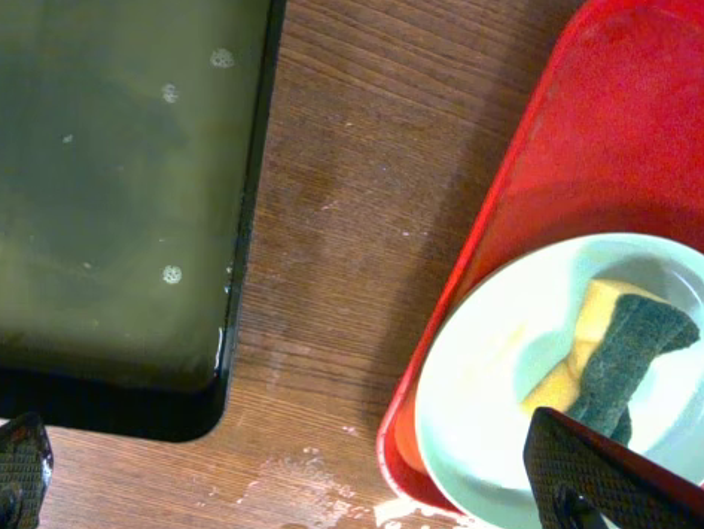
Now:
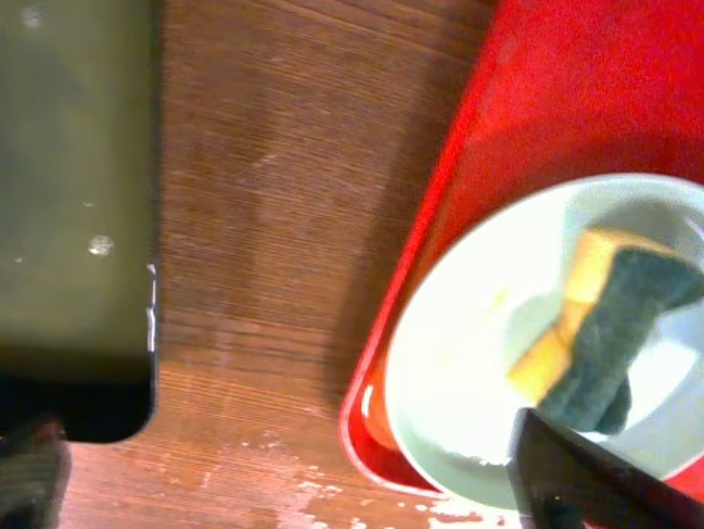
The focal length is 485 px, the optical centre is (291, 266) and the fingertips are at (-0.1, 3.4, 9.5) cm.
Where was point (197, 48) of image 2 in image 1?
[284, 111]
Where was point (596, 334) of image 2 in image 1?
[601, 369]
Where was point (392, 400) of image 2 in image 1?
[420, 422]
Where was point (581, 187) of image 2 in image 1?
[591, 241]
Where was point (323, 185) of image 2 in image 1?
[377, 229]
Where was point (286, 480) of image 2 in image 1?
[319, 497]
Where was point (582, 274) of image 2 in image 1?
[589, 317]
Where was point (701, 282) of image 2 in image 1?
[692, 329]
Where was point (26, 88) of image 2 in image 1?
[140, 137]
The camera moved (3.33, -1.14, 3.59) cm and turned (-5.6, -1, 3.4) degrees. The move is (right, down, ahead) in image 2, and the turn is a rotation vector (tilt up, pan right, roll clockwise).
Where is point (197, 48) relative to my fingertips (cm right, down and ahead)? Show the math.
Same point in image 1: (284, 111)
Lens distortion: small
Without the rotation = (284, 111) rotated by (5.6, 1, -3.4) degrees = (281, 57)
Disparity in x = 281 − 197 = 84 px
Pixels from centre = 281 − 291 = -10 px
Depth = (focal length × move right − pixels from centre × move ahead) ÷ disparity = (485 × 3.33 − (-10) × 3.59) ÷ 84 = (1615.05 − (-35.9)) ÷ 84 = 1650.95 ÷ 84 = 19.7 cm
Right of the camera = (x − centre x) × depth ÷ focal length = (197 − 291) × 19.7 ÷ 485 = -3.8 cm
Down from the camera = (y − centre y) × depth ÷ focal length = (48 − 266) × 19.7 ÷ 485 = -8.9 cm
From the fingertips = (right, down, depth) − fingertips = (-3.8, -8.9, 19.7) − (-0.1, 3.4, 9.5) = (-3.7, -12.3, 10.2) cm
Between the fingers? no
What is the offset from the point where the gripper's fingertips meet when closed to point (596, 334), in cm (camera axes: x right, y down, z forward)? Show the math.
Same point in image 1: (601, 369)
Lens distortion: small
Without the rotation = (601, 369) rotated by (5.6, 1, -3.4) degrees = (613, 303)
Disparity in y = 303 − 334 = -31 px
Pixels from centre = 303 − 266 = 37 px
Depth = (focal length × move down − pixels from centre × move ahead) ÷ disparity = (485 × (-1.14) − 37 × 3.59) ÷ (-31) = (-552.9 − 132.83) ÷ (-31) = -685.73 ÷ (-31) = 22.1 cm
Right of the camera ≈ 14.1 cm
Down from the camera ≈ 3.1 cm
From the fingertips = (right, down, depth) − fingertips = (14.1, 3.1, 22.1) − (-0.1, 3.4, 9.5) = (14.2, -0.3, 12.6) cm
Between the fingers? no
